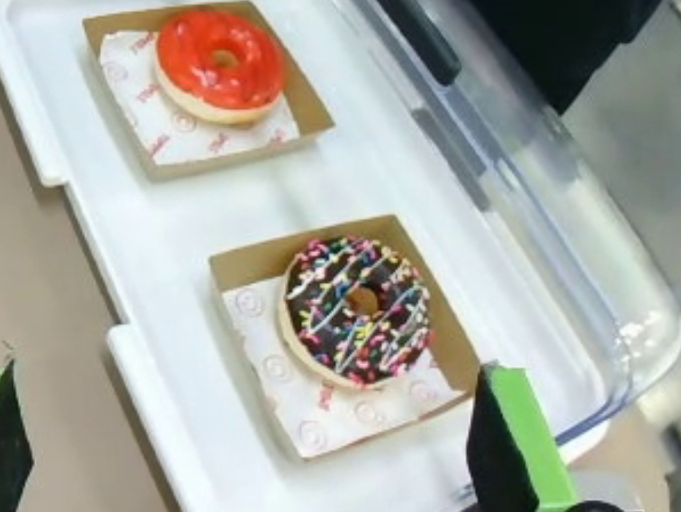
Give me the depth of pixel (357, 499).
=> I'd say 45.6 centimeters.
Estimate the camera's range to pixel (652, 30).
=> I'd say 293.0 centimeters.
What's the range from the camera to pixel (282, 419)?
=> 45.5 centimeters or so.
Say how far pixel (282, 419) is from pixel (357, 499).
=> Approximately 6.3 centimeters.
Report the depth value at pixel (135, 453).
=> 42.6 centimeters from the camera.
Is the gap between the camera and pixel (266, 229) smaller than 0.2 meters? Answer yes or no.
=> No.
